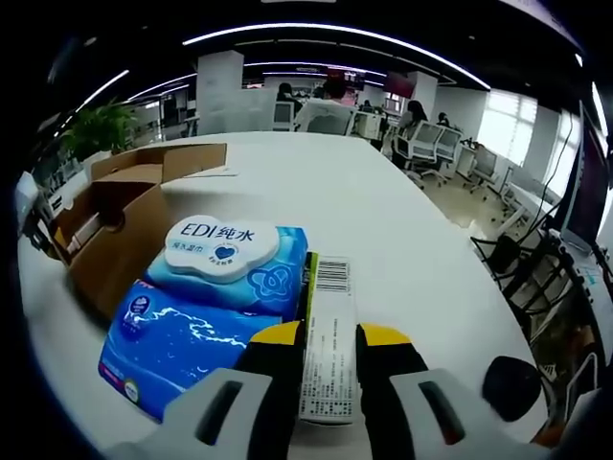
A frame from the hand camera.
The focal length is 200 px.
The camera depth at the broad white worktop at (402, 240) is 29.2 cm.
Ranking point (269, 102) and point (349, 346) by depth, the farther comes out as point (269, 102).
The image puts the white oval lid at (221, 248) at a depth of 14.4 cm.
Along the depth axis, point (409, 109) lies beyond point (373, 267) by 191.7 cm.
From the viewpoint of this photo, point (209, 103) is 84.8 cm away.
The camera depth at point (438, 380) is 4.7 cm.
